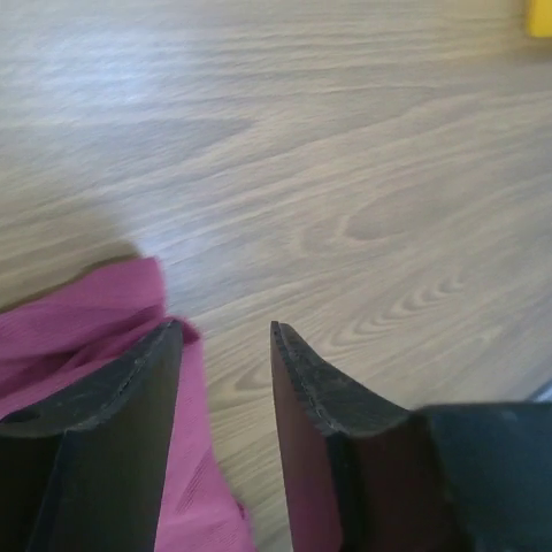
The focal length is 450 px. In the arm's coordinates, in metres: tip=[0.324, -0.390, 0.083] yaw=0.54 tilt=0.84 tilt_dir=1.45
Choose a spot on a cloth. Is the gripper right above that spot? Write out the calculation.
Cloth: at (21, 355)
Going straight down, the gripper lands at: (164, 298)
Error right in the image: about -0.056 m
Error up in the image: about -0.012 m
Image right, in the arm's axes = (cos(yaw), sin(yaw)) = (cos(0.54), sin(0.54)) = (0.858, 0.514)
Image up, in the arm's axes = (-sin(yaw), cos(yaw)) = (-0.514, 0.858)
Move = error right * image right + error up * image up = -0.056 * (0.858, 0.514) + (-0.012) * (-0.514, 0.858) = (-0.042, -0.039) m
Goal = tip + move = (0.324, -0.390) + (-0.042, -0.039) = (0.282, -0.429) m
Distance to move = sqrt((-0.042)^2 + (-0.039)^2) = 0.057 m
Lined up (within 0.02 m)? 0.057 >= 0.02, so no
